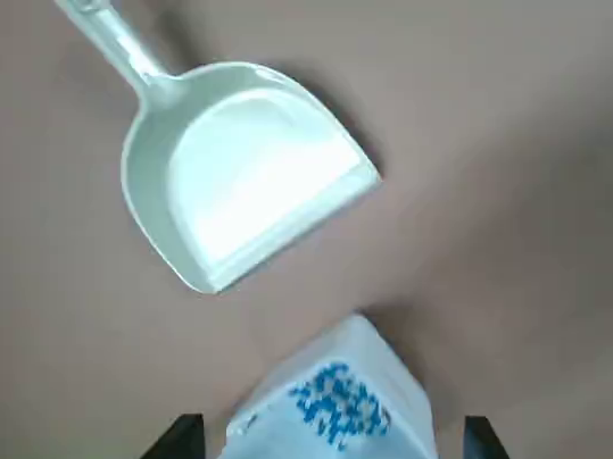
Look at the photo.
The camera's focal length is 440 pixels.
**Question:** Please give the horizontal and the vertical move that line up the jaws with the handle.
1. left by 0.209 m, then up by 0.233 m 2. right by 0.209 m, then up by 0.233 m 3. right by 0.209 m, then down by 0.233 m 4. left by 0.209 m, then down by 0.233 m
**Answer:** 1. left by 0.209 m, then up by 0.233 m

**Question:** How far to go forward till I'm level with the handle?
1. 0.229 m 2. 0.474 m 3. 0.979 m
**Answer:** 1. 0.229 m

